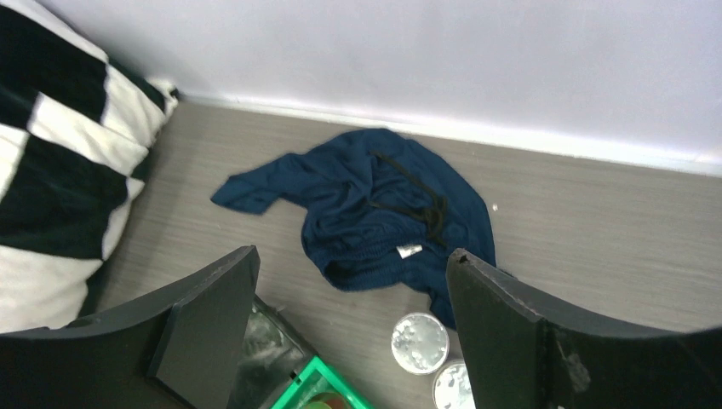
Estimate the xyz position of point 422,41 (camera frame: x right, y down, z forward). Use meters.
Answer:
(0.084, -0.213, 0.466)

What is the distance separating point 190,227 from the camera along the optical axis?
0.625m

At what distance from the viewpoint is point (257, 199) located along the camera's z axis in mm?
611

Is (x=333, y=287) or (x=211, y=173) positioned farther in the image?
(x=211, y=173)

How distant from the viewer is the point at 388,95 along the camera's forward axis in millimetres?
583

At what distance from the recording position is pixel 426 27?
44.4 centimetres

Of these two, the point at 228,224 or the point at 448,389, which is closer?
the point at 448,389

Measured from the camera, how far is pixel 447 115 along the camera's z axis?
588mm

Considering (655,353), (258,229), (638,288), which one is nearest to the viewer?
(655,353)

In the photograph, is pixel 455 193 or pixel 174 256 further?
pixel 174 256

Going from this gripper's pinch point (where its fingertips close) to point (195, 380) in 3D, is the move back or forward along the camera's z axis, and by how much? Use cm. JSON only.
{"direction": "back", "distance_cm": 5.6}

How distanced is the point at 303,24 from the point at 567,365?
0.520 m

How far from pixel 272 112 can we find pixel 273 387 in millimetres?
462

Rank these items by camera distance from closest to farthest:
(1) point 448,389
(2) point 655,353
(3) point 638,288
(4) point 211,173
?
(2) point 655,353 < (1) point 448,389 < (3) point 638,288 < (4) point 211,173

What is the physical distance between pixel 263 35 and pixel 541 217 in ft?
1.584

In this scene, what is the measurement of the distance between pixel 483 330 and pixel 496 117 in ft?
1.709

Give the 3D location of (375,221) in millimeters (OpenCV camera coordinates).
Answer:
(26, 19, 530)

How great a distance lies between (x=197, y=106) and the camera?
0.716 meters

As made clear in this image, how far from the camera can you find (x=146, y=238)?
2.070 ft

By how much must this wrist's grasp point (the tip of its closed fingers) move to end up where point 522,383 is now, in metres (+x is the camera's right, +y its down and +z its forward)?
(0.040, 0.021, -0.067)

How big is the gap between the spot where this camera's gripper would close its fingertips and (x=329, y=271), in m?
0.380

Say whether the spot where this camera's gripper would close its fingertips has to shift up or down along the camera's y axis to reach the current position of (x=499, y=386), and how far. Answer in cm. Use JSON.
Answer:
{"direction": "down", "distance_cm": 2.8}

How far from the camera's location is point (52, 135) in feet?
1.598

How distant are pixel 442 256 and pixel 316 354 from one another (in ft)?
0.677

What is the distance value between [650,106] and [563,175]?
134 millimetres

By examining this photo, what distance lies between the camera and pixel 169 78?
2.311 ft

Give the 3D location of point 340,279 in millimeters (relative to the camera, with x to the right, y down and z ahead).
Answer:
(-22, 101, 526)
